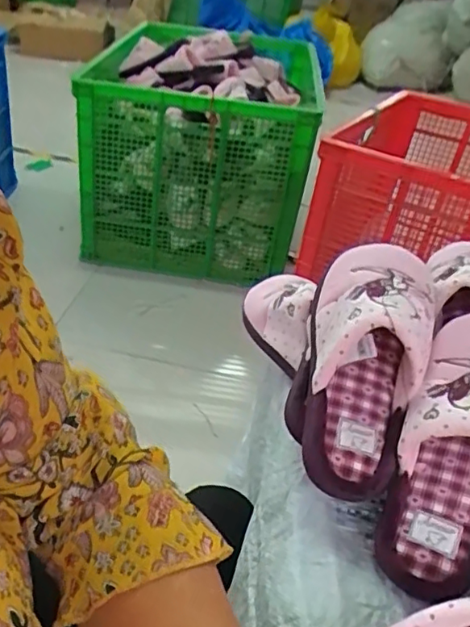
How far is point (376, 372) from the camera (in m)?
0.45
